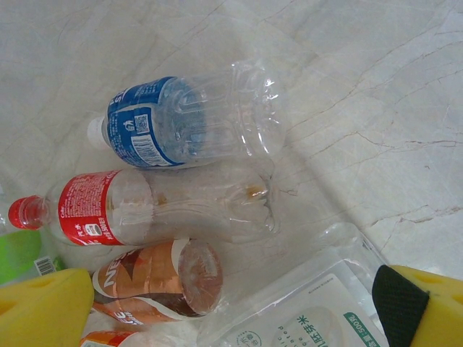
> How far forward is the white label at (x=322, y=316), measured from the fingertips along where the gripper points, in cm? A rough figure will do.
Roughly 5 cm ahead of the tips.
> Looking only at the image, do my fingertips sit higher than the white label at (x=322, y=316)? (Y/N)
Y.
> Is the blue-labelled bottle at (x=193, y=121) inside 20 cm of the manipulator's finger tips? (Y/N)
Y
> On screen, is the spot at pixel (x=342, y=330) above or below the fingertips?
The spot at pixel (x=342, y=330) appears below the fingertips in the image.
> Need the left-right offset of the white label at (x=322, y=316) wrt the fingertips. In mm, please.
For the white label at (x=322, y=316): 56 mm to the right.
